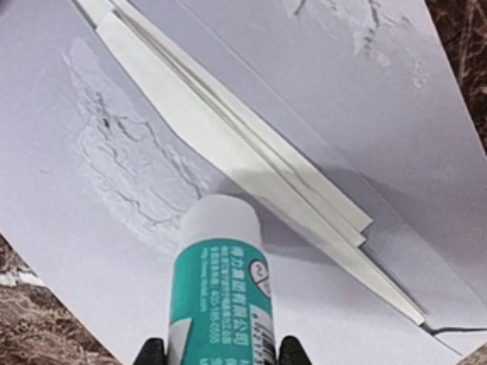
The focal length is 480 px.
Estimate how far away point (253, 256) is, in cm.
10.2
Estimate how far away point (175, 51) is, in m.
0.13
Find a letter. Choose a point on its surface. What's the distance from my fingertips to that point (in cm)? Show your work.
Where the fingertips would meet: pixel (221, 357), depth ≈ 9.4 cm
Letter: pixel (205, 127), depth ≈ 13.3 cm
Forward = object depth - fingertip depth = 13.3 - 9.4 = 3.9 cm
Right of the fingertips ≈ -0.4 cm
Down from the fingertips ≈ -4.8 cm
Straight-line distance = √(forward² + right² + down²) = √(3.9² + (-0.4)² + (-4.8)²) = 6.2 cm
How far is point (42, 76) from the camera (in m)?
0.15
